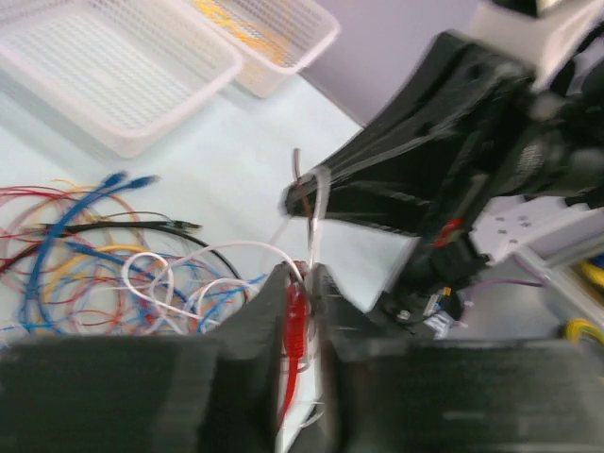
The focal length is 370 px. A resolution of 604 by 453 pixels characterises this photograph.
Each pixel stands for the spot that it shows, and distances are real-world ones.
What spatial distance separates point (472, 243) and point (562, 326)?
0.405m

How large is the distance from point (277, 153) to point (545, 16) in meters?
0.517

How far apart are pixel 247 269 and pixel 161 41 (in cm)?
41.8

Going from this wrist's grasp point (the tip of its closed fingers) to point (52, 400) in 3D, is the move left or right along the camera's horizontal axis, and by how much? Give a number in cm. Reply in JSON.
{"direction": "left", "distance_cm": 2.0}

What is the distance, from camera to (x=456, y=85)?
0.588 ft

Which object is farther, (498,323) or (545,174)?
(498,323)

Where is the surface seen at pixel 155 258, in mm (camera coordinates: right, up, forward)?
(-197, -38, 482)

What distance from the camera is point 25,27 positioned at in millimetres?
565

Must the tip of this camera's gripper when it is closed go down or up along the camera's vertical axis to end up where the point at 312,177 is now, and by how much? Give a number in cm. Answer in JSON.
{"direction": "up", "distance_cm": 4.5}

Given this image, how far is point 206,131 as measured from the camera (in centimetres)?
61.6

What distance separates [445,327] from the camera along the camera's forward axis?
61.5 cm

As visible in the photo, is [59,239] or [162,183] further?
[162,183]

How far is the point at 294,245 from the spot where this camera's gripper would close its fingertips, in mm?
431

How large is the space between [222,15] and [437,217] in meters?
0.756

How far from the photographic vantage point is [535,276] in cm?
78.1

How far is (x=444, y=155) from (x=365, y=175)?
0.141ft

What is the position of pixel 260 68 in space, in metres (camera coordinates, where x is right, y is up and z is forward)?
(-0.075, 0.271, 0.619)

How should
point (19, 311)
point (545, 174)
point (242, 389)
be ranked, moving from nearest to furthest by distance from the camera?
point (242, 389), point (545, 174), point (19, 311)

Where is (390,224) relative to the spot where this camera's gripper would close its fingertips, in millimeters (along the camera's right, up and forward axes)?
(52, 21, 66)

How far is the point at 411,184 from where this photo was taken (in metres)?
0.205

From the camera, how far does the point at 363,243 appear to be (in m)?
0.638

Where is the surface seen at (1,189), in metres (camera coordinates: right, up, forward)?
(-0.375, 0.049, 0.450)

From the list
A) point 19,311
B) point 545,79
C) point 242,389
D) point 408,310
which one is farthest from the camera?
point 408,310

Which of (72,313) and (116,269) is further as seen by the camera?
(116,269)

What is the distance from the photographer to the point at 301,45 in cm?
80.1

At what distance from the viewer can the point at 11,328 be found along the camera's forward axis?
15.29 inches

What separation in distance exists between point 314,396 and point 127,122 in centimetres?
48.4
